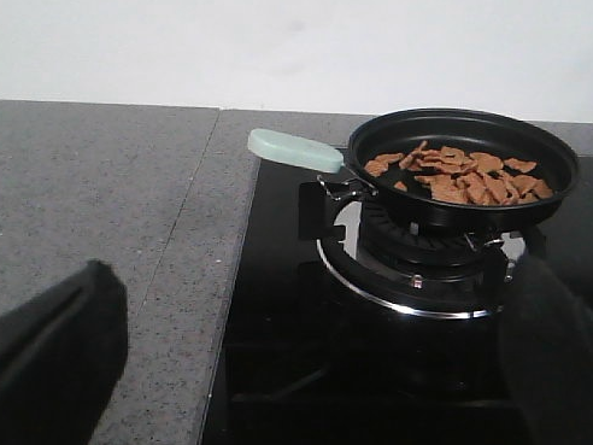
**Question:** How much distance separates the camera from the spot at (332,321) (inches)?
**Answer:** 15.7

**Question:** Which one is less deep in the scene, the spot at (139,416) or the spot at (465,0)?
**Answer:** spot at (139,416)

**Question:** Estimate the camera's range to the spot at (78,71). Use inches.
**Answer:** 26.8

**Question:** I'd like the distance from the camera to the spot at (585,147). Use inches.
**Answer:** 24.8

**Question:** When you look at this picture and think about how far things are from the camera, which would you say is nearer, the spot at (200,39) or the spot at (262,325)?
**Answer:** spot at (262,325)

